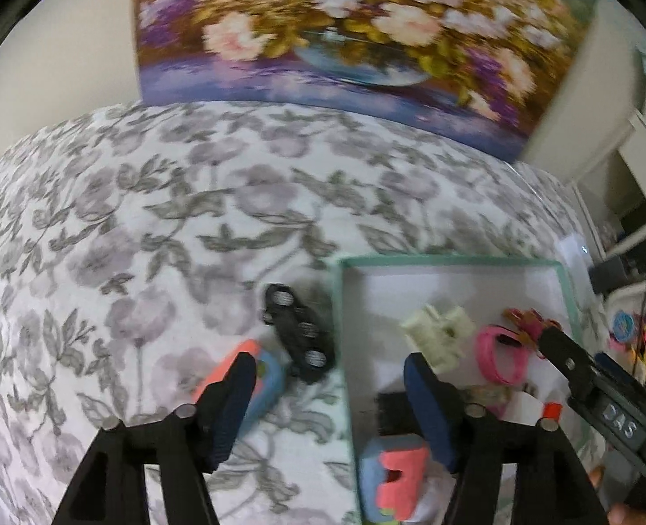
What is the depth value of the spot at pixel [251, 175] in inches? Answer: Approximately 10.1 inches
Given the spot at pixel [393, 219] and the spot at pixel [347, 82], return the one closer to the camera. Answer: The spot at pixel [393, 219]
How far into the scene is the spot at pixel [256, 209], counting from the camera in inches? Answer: Approximately 9.1 inches
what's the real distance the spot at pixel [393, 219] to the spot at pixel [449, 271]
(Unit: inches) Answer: Approximately 2.8 inches
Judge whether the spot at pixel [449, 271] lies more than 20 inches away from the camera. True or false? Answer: False
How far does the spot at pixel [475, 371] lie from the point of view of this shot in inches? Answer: Approximately 7.9 inches
